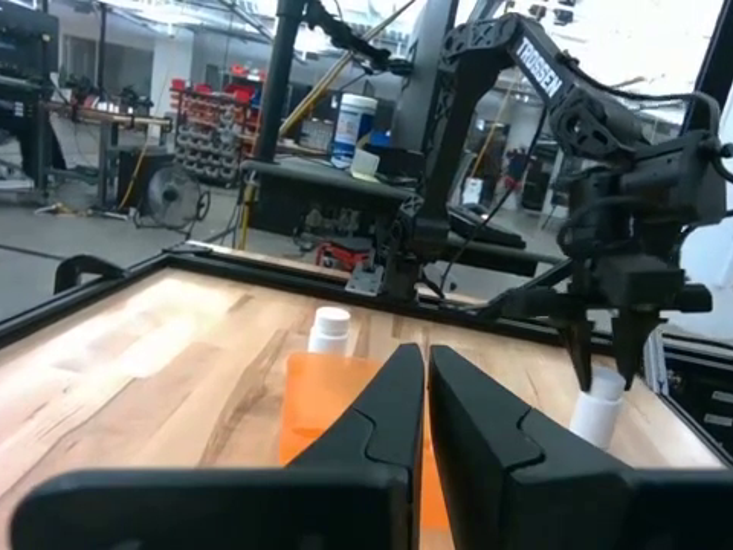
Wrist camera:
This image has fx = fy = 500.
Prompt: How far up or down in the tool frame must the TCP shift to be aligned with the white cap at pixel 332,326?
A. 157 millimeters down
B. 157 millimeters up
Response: A.

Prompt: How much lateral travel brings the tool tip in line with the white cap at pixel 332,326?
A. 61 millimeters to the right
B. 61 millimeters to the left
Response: B.

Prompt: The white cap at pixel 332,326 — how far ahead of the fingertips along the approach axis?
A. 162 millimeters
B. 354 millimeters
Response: B.

